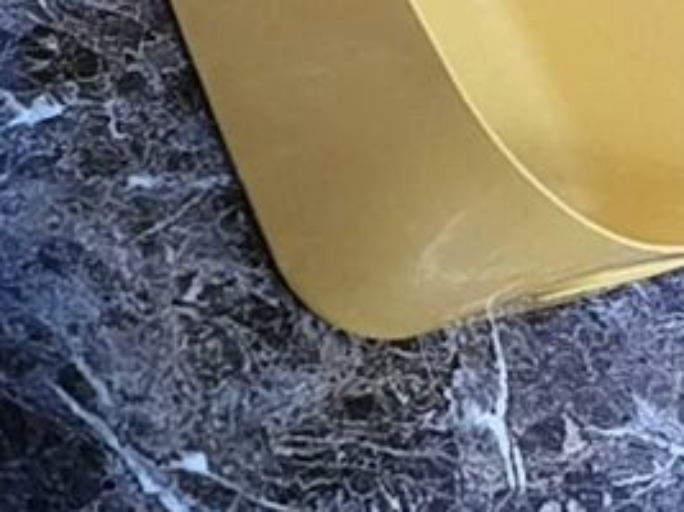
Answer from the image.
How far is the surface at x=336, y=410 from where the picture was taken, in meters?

0.29 m

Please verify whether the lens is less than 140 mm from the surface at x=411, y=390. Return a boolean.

false

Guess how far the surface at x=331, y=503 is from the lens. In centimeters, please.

27 cm

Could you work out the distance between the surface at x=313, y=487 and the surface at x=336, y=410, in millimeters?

28 mm

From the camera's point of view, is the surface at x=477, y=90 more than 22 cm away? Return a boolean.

true

